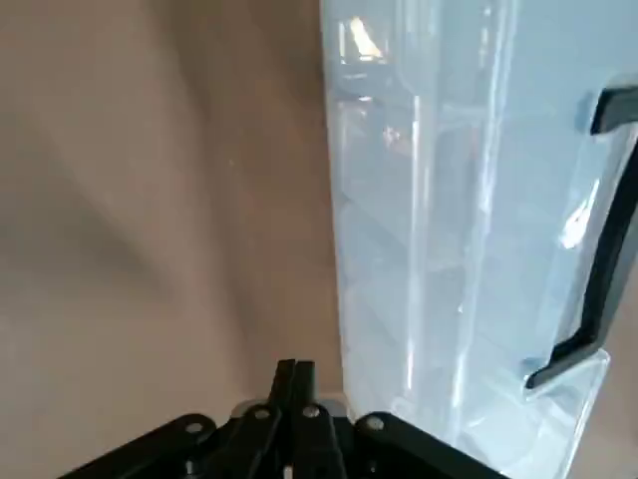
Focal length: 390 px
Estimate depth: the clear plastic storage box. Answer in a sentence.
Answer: That's 25.0 cm.
